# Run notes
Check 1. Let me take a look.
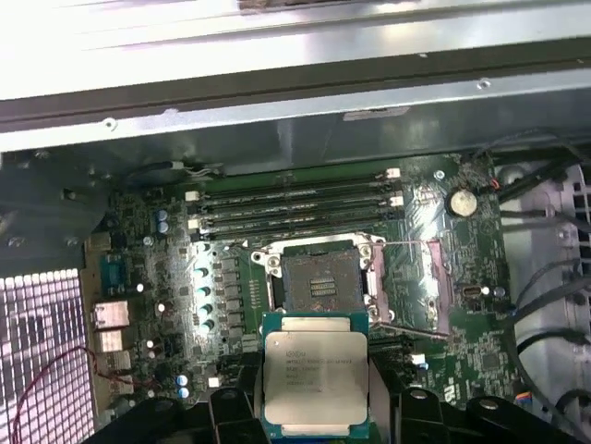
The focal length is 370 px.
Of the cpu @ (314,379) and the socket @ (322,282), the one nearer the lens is the cpu.
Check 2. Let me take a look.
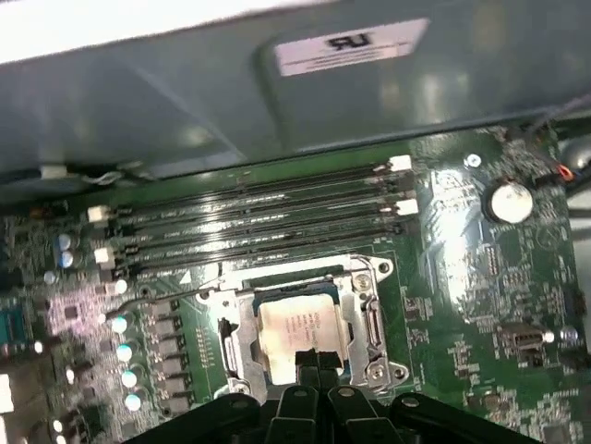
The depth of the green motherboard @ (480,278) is 18.7 centimeters.
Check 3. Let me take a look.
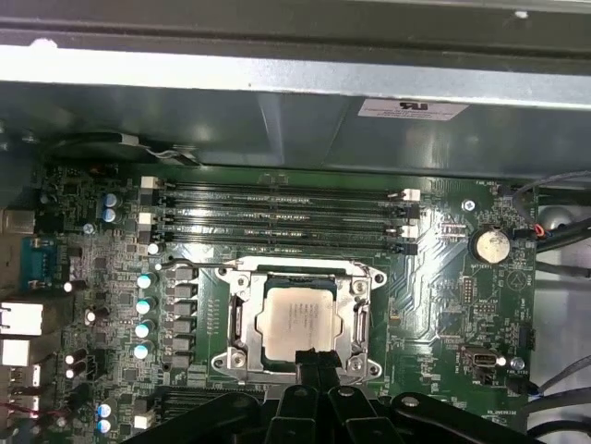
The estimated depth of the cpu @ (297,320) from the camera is 21.5 centimeters.
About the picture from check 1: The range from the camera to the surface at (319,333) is 15.0 centimeters.
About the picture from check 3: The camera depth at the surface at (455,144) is 15.1 centimeters.
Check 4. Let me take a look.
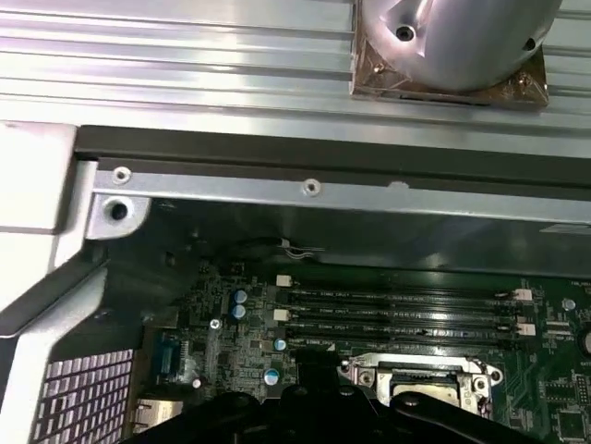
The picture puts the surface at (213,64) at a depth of 29.9 centimeters.
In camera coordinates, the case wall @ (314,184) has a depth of 9.7 centimeters.
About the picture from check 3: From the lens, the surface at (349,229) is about 22.2 centimeters away.
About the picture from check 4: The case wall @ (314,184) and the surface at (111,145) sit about 5.5 centimeters from each other.
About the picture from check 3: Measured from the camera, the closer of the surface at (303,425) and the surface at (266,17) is the surface at (266,17).
